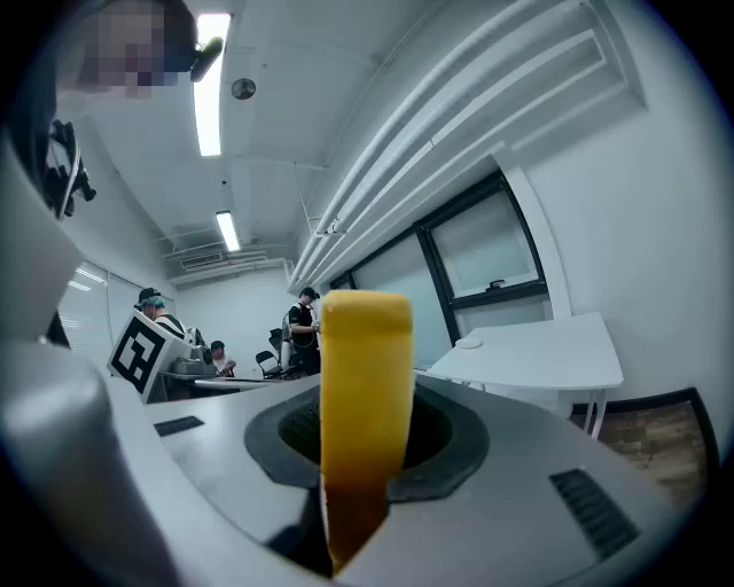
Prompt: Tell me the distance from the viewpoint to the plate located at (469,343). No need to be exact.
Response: 0.9 m.

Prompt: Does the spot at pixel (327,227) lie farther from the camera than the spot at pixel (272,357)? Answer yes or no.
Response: no

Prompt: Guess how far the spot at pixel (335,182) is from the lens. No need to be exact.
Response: About 2.0 m from the camera.

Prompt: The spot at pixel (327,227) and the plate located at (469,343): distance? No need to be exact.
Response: I get 1.5 m.

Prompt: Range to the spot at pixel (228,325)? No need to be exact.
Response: The depth is 3.2 m.

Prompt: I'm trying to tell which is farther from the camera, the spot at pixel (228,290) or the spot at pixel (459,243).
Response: The spot at pixel (228,290).

